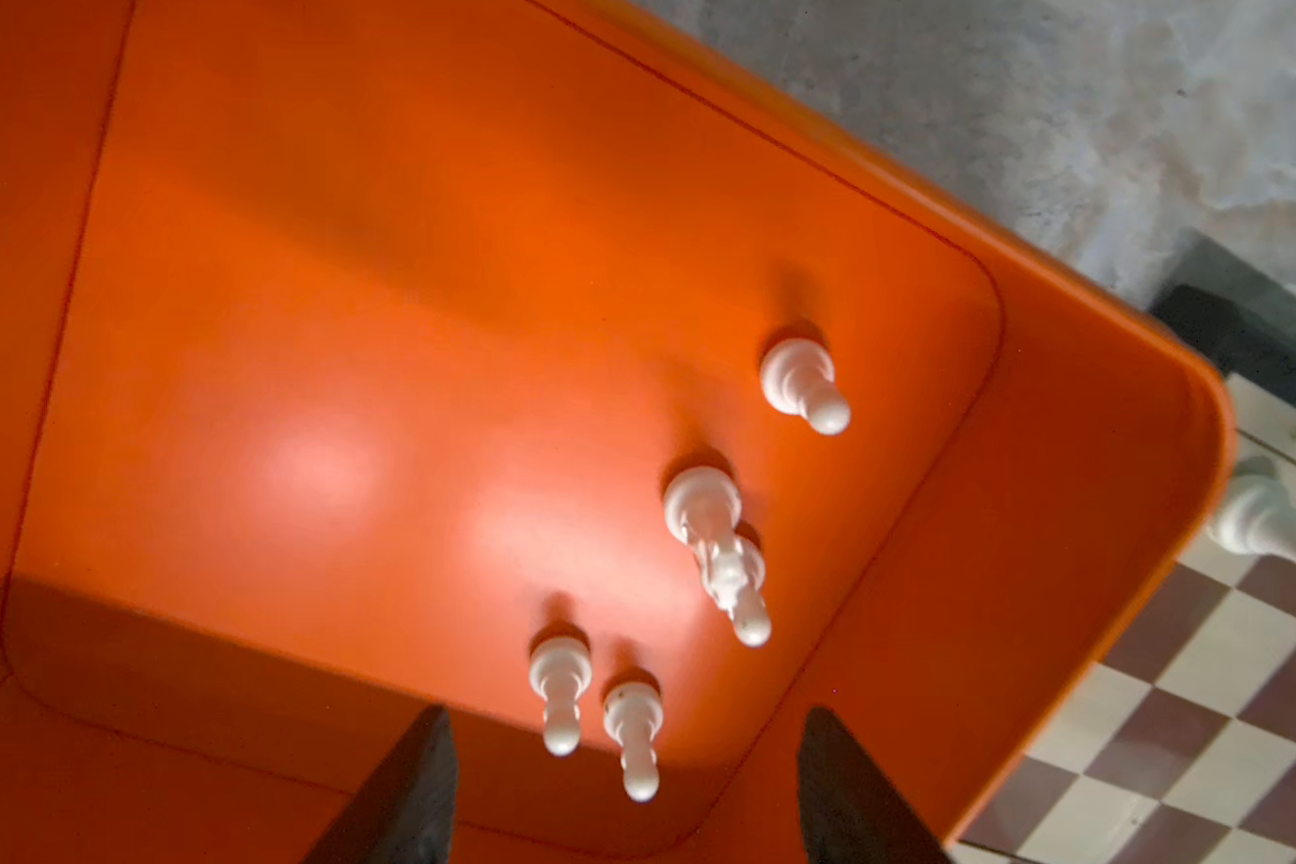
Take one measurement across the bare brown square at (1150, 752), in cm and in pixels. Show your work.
Actual span ≈ 2.9 cm
Opposite edges: (1122, 787), (1192, 702)
Span in pixels = √((1192 - 1122)² + (787 - 702)²) = 110 px
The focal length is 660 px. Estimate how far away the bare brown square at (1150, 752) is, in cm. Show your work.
Depth = focal length · actual span / span in pixels = 660 · 2.9 / 110 = 17.4 cm
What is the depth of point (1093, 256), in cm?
14.8
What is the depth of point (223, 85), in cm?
11.8
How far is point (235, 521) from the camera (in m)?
0.15
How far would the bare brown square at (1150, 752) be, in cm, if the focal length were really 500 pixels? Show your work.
Depth = focal length · actual span / span in pixels = 500 · 2.9 / 110 = 13.2 cm
